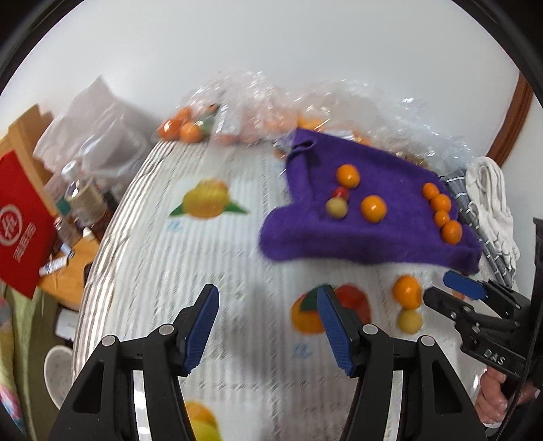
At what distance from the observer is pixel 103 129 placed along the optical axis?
0.25m

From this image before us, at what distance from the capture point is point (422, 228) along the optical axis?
0.859 ft

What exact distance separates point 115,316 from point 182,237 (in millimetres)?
103

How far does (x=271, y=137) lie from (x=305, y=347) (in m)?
0.27

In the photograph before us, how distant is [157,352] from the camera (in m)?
0.06

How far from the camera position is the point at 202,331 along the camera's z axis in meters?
0.08

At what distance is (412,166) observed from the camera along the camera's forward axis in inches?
12.97

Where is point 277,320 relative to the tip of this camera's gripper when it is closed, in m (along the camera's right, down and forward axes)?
(0.007, 0.036, 0.034)

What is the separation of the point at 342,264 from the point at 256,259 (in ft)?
0.29

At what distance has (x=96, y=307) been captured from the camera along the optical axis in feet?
0.45

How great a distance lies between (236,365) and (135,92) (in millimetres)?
531

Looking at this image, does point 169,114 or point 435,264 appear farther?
point 169,114

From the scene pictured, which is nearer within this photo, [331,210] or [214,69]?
[331,210]

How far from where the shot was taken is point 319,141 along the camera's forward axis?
1.023 ft

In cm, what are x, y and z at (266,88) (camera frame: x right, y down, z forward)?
(-0.4, -23.9, 27.9)

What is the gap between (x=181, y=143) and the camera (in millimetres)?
296

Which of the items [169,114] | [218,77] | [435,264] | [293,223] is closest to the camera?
[293,223]

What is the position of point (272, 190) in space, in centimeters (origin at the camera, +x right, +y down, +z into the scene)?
(0.4, -5.6, 25.5)

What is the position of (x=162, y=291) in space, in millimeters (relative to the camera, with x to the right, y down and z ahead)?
(-93, 48, 161)

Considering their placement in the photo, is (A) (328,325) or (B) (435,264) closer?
(A) (328,325)

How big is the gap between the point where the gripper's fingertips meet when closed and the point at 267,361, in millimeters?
65

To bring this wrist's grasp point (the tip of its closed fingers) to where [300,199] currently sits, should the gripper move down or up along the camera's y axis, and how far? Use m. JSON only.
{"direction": "up", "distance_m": 0.071}

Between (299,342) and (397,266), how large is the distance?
151 mm

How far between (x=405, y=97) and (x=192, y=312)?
48.7 centimetres

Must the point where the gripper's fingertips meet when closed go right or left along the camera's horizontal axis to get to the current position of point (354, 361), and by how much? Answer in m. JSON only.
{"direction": "right", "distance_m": 0.032}

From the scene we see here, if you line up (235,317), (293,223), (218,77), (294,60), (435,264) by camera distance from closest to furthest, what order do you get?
(235,317) → (293,223) → (435,264) → (218,77) → (294,60)

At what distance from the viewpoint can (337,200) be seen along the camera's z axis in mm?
228
